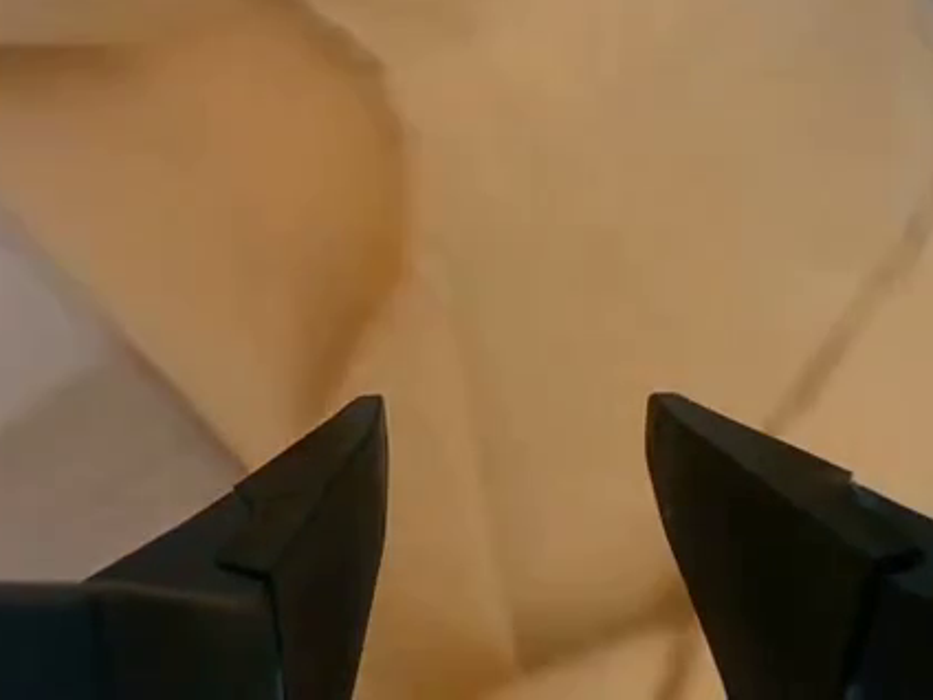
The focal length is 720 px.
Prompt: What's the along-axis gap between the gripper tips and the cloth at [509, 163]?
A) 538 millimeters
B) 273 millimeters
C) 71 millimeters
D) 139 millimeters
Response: D

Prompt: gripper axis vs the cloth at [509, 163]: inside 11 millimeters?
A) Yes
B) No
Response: B

